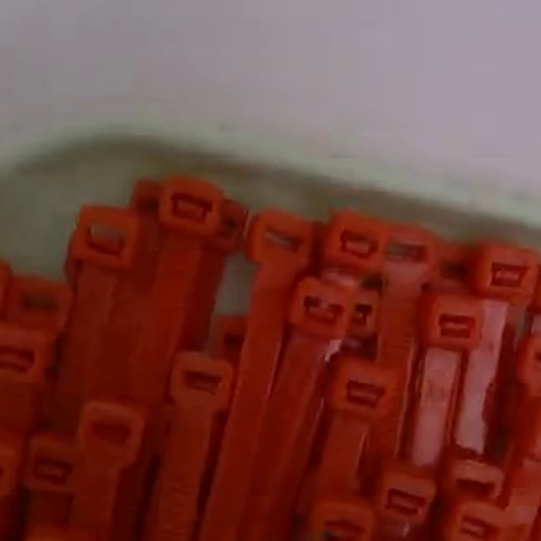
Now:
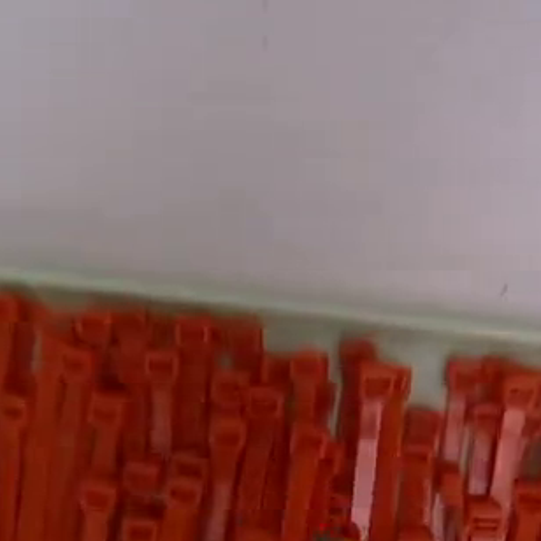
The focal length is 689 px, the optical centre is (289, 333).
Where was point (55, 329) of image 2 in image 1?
[284, 246]
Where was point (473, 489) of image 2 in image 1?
out of view
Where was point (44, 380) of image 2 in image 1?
[261, 331]
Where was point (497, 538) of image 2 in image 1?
out of view
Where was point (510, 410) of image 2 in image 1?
out of view
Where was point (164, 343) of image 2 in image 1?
[451, 286]
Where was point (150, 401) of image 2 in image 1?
[424, 378]
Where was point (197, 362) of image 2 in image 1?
[505, 321]
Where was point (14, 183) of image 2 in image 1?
out of view
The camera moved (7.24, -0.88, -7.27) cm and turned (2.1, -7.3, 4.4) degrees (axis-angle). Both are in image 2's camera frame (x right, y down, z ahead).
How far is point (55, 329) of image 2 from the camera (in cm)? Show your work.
Match in image 1: (284, 246)
Lens distortion: small
Without the rotation = (284, 246) rotated by (-2.1, 7.3, -4.4) degrees = (366, 268)
Shift in x = 366 - 55 = 311 px
Pixels from centre = 366 - 289 = 77 px
Depth = (focal length * move right - pixels from centre * move ahead) / shift = (689 * 7.24 - 77 * (-7.27)) / 311 = (4988.36 - (-559.79)) / 311 = 5548.15 / 311 = 17.8 cm
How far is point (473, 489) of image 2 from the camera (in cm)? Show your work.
Match in image 1: out of view, so can't triangulate
Depth by eye ~ 17.8 cm
